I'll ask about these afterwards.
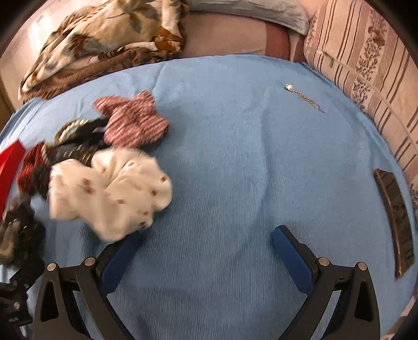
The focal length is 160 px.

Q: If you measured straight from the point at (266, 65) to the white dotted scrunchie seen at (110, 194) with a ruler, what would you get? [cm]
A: 41.9 cm
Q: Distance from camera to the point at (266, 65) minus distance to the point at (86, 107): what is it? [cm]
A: 8.6 cm
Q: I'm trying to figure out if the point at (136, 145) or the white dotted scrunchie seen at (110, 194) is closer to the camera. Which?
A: the white dotted scrunchie seen at (110, 194)
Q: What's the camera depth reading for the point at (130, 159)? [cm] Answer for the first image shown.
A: 11.0 cm
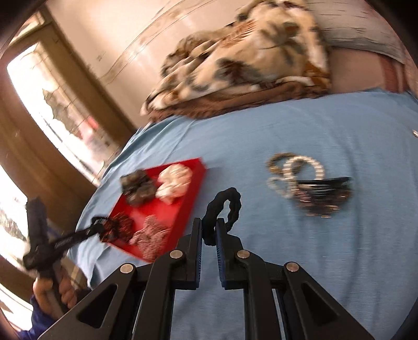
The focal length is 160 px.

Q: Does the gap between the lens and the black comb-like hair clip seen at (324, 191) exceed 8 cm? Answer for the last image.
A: yep
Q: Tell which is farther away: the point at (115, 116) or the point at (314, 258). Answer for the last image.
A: the point at (115, 116)
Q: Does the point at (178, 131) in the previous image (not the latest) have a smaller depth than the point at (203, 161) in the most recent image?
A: yep
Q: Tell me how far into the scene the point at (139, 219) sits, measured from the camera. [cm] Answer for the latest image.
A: 35.4 cm
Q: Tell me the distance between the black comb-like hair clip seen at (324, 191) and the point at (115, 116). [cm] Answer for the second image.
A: 138.0 cm
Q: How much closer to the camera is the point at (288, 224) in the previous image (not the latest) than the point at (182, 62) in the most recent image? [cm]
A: 51.5 cm
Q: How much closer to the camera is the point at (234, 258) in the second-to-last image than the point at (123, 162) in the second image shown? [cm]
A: 59.7 cm
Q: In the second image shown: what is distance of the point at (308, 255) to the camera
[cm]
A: 15.5 cm
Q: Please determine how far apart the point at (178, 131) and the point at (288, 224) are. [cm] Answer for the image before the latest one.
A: 13.9 cm
